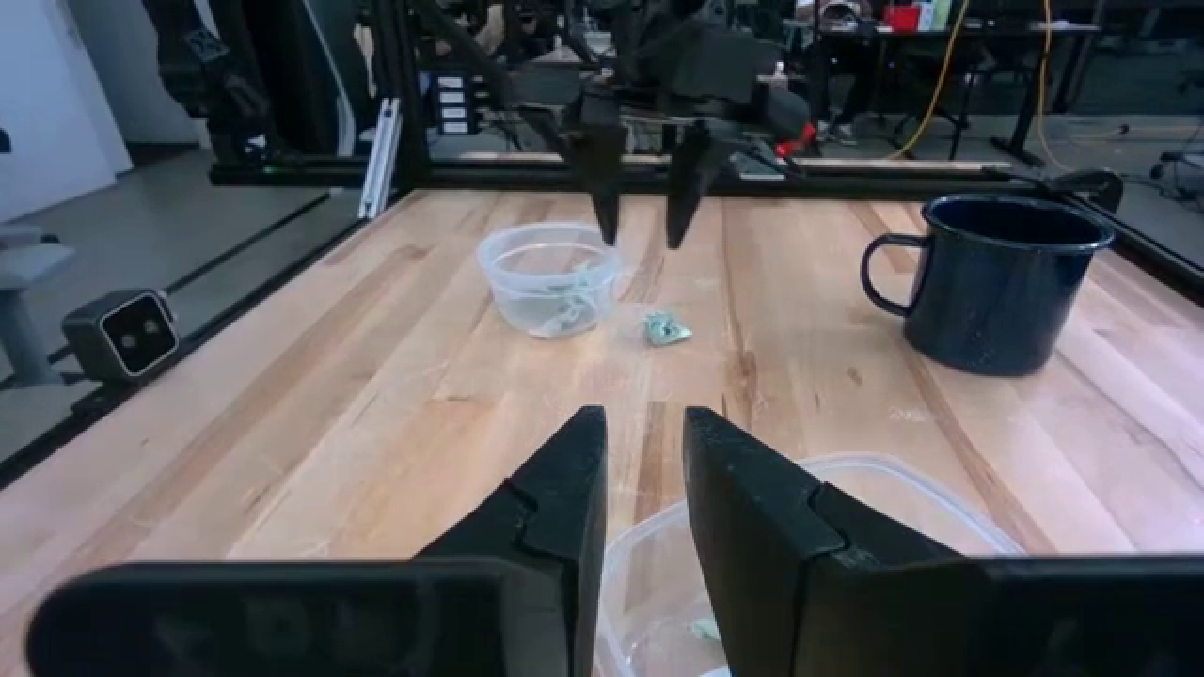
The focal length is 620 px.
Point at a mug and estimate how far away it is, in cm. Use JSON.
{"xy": [994, 279], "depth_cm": 36.9}
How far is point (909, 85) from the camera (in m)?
3.384
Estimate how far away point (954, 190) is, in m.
0.692
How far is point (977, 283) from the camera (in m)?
0.380
